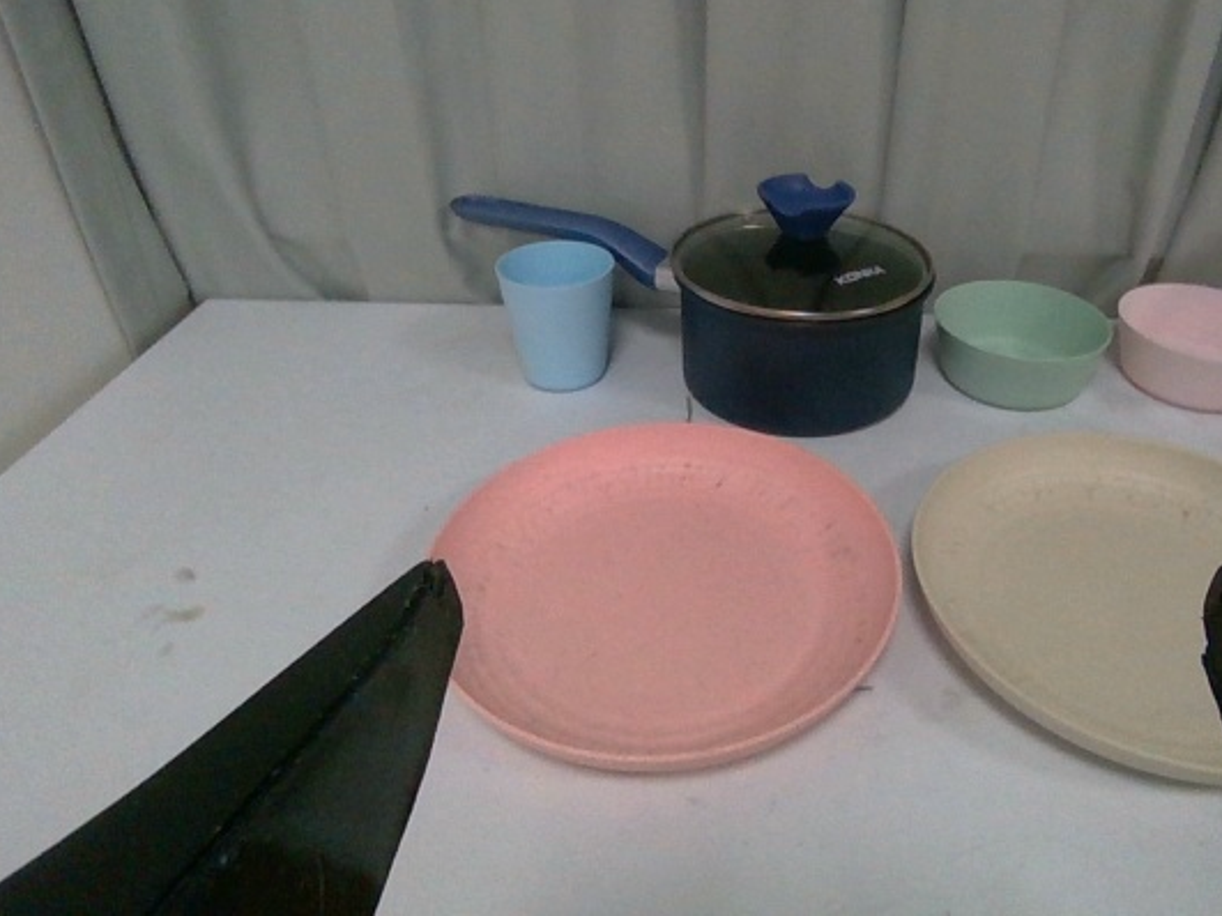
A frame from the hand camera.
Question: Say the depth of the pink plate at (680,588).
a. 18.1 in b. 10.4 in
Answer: a.

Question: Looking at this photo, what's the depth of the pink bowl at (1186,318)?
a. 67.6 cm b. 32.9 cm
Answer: a.

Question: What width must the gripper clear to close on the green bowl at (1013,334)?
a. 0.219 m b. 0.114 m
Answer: b.

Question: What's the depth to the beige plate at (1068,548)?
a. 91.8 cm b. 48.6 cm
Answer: b.

